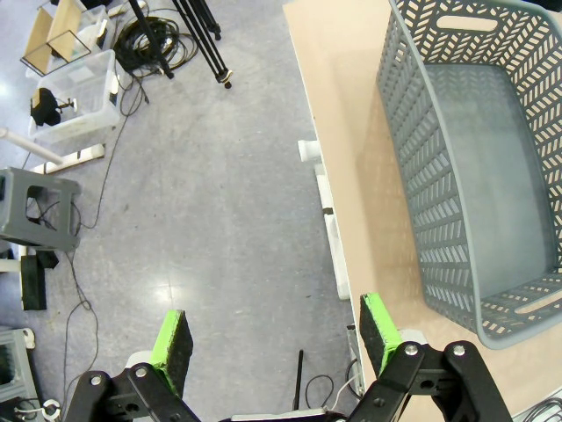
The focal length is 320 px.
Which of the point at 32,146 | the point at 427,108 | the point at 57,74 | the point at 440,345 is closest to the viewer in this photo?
the point at 427,108

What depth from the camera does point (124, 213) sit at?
127.2 cm

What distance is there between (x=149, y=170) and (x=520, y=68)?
1324mm

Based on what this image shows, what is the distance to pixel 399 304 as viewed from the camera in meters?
0.30

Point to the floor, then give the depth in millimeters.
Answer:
[176, 221], 1242 millimeters

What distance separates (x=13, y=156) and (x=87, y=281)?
1083 mm

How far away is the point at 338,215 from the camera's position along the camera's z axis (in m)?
0.32

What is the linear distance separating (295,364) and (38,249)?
51.70 inches

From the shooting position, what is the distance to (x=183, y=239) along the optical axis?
4.026ft

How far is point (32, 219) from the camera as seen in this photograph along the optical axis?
1.31m

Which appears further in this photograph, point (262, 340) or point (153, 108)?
point (153, 108)

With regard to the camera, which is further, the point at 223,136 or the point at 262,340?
the point at 223,136

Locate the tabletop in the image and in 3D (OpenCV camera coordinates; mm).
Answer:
(351, 176), at (75, -39, 323)

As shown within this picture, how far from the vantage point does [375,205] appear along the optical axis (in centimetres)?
31.7

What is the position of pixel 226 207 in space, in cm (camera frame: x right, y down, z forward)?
(-20.9, -2.6, 123.0)

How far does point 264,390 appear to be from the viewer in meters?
1.10

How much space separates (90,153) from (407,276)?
1.47 meters

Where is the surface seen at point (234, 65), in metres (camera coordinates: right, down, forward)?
(-0.207, -0.671, 1.326)

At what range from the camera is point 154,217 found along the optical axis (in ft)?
4.12
